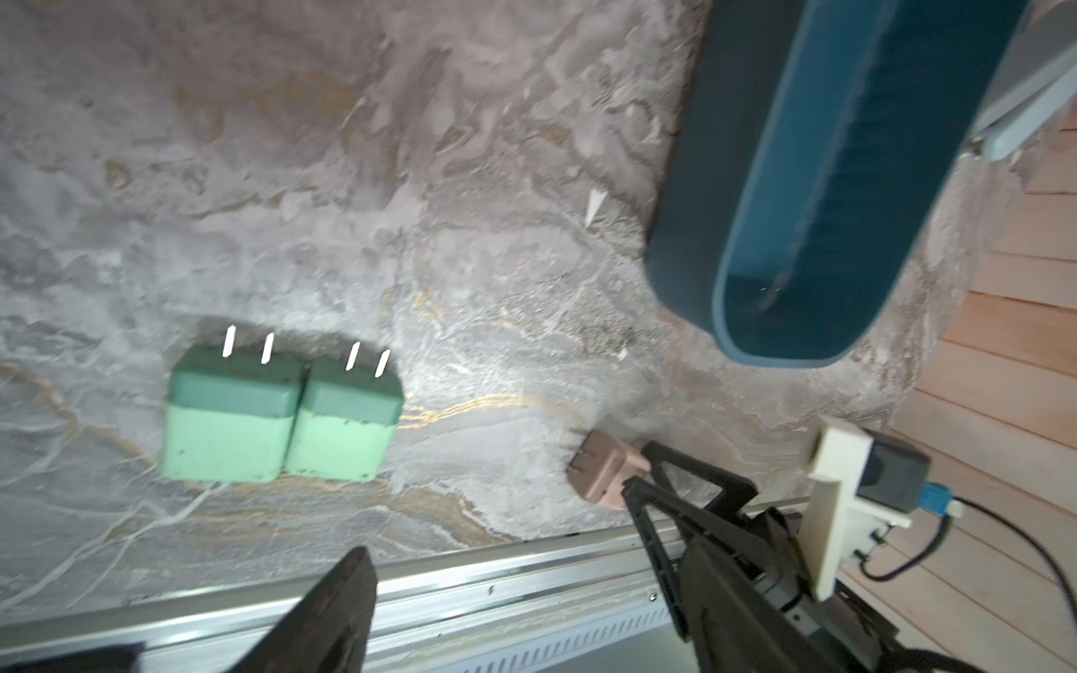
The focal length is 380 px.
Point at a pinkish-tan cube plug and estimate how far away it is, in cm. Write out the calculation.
Pixel: (607, 461)
Edge pixels: (588, 501), (625, 443)
Size in the image = √((625 − 588)² + (501 − 443)²) = 69 px
Physical size ≈ 4.4 cm
Distance = focal length × physical size / size in the image = 380 × 4.4 / 69 = 24.2 cm
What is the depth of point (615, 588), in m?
0.344
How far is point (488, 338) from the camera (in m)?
0.206
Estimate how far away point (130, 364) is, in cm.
14.7
